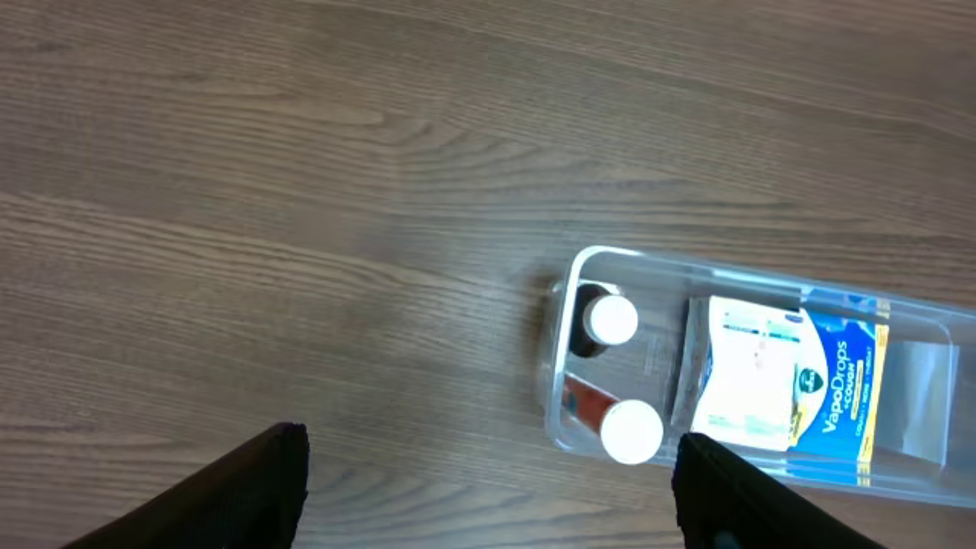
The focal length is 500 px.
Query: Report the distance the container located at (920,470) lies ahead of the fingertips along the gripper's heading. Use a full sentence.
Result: Along where the gripper points, the separation between its tips and the container located at (920,470) is 200mm.
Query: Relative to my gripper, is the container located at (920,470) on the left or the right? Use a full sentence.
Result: Aligning the TCP with the container located at (920,470) requires a shift to the right.
